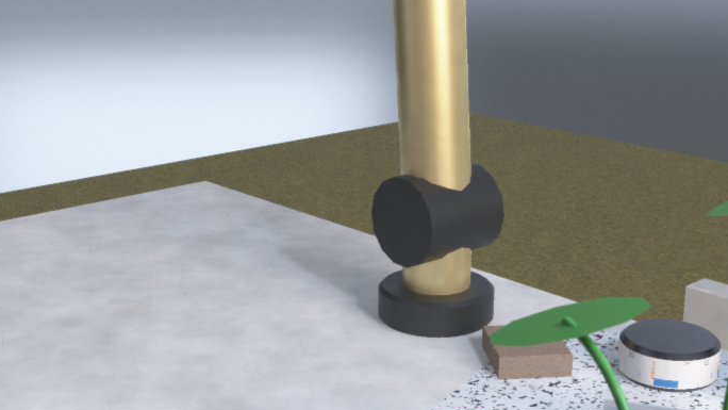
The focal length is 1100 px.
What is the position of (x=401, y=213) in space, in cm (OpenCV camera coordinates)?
(3.5, 0.8, 101.5)

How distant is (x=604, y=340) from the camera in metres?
1.017

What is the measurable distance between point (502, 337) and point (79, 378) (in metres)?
0.604

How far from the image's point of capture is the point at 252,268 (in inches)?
47.89

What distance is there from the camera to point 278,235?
1.334m

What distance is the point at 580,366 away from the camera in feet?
3.146

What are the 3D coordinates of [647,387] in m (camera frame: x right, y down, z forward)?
(0.237, 0.152, 0.914)

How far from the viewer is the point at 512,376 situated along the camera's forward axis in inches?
36.75

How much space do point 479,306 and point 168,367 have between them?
0.289 m

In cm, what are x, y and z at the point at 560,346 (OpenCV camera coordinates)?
(17.0, 12.3, 95.0)

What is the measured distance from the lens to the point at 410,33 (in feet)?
3.233

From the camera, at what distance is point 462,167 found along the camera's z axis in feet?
3.328

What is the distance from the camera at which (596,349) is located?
0.390 metres

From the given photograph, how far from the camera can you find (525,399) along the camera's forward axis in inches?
35.29
